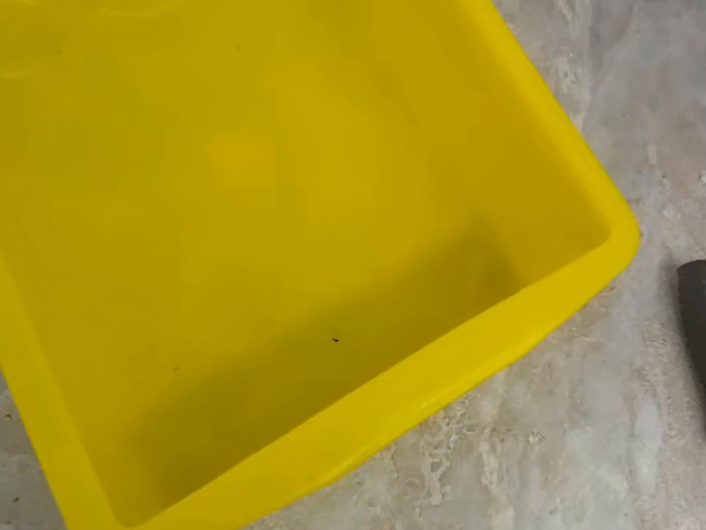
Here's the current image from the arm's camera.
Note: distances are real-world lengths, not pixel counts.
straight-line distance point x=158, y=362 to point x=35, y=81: 11.7 centimetres
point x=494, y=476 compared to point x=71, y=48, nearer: point x=494, y=476
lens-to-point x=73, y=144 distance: 27.6 centimetres
